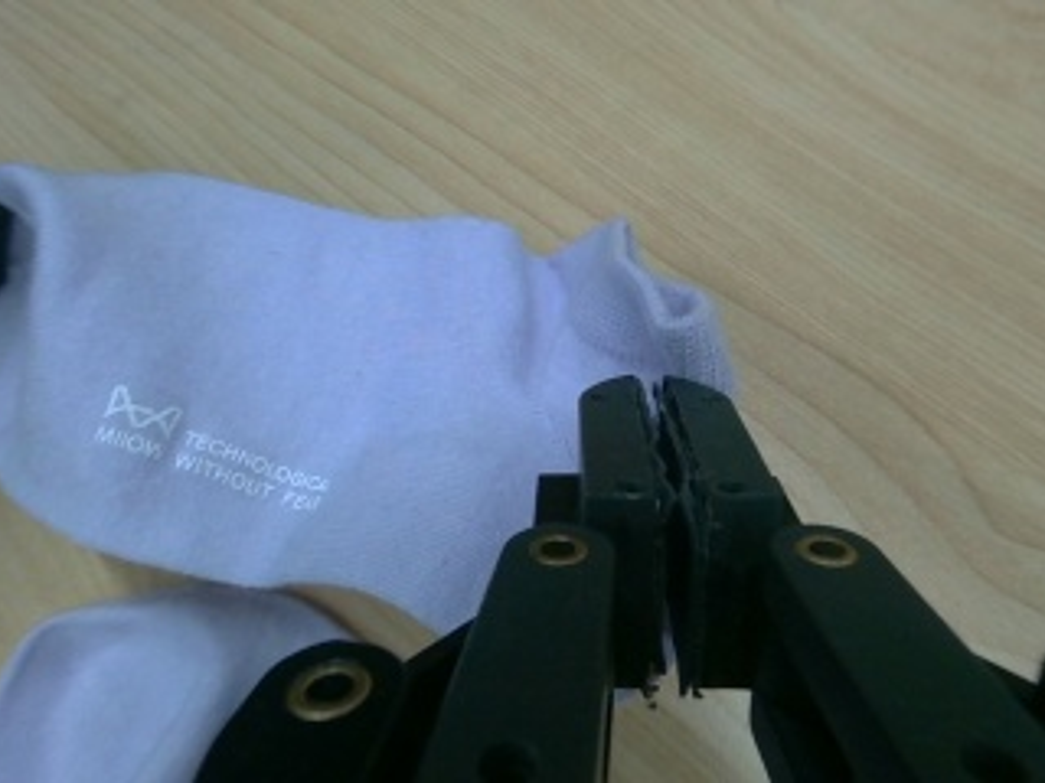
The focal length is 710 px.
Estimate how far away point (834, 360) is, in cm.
16.6
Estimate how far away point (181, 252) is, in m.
0.14
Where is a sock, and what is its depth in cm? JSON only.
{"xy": [279, 376], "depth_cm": 14.8}
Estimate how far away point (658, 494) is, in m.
0.08
